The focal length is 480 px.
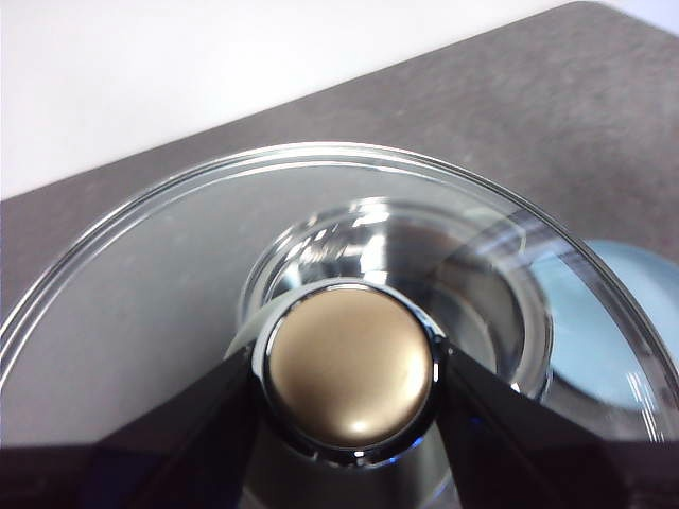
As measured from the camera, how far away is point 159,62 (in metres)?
0.68

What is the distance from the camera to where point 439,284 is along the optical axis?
193 mm

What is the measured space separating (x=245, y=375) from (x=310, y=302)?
0.02 meters

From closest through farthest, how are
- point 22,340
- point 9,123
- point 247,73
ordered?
point 22,340, point 9,123, point 247,73

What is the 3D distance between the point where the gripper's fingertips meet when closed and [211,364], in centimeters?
7.4

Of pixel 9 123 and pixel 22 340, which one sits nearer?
pixel 22 340

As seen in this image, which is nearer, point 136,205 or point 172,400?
point 172,400

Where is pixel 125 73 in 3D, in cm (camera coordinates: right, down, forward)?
(-30.6, -25.1, 67.0)

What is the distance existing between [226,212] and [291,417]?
11.9 centimetres

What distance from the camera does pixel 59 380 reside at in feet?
0.58

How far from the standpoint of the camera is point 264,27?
726 millimetres

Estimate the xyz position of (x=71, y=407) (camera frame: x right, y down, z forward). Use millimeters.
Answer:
(-102, 56, 178)

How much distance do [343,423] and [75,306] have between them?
12.9cm

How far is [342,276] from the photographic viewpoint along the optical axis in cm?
19.3

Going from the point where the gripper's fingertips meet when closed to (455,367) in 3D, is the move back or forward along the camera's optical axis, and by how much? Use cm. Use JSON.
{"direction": "back", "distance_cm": 2.4}

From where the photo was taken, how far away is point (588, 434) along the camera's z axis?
8.1 centimetres

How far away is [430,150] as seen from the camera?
0.72 meters

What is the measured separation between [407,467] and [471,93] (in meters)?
0.79

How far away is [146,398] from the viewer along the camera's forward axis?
0.596 ft

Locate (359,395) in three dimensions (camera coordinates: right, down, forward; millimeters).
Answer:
(2, 29, 100)

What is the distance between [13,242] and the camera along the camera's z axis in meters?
0.64

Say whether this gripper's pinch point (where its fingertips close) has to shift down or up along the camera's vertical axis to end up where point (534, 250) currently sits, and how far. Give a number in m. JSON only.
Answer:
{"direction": "up", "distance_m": 0.029}

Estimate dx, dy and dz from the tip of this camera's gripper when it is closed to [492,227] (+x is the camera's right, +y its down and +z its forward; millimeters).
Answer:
(59, -38, 62)

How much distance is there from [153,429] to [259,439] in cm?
3.7

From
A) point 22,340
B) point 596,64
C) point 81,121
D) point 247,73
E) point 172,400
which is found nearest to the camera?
point 172,400

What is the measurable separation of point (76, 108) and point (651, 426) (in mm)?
739

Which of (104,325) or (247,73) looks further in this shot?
(247,73)
